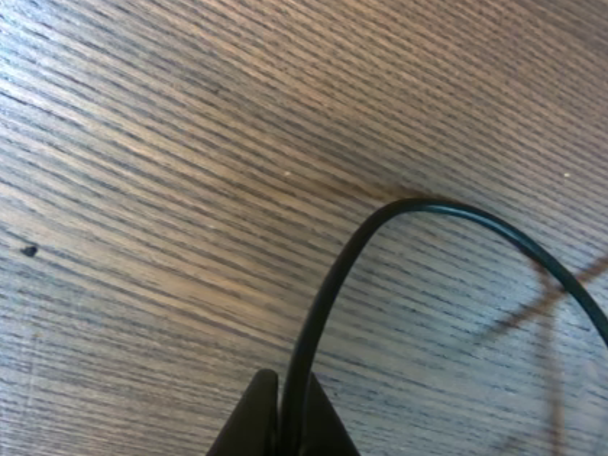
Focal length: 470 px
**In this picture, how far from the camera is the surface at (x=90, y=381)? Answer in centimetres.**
~10.8 centimetres

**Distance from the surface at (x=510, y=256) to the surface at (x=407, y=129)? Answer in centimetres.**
~4.5 centimetres

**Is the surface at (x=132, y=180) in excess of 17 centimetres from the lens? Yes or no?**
No

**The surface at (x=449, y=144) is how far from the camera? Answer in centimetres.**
~11.6 centimetres

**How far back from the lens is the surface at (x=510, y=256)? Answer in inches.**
~5.0 inches

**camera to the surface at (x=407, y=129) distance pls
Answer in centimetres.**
~11.3 centimetres

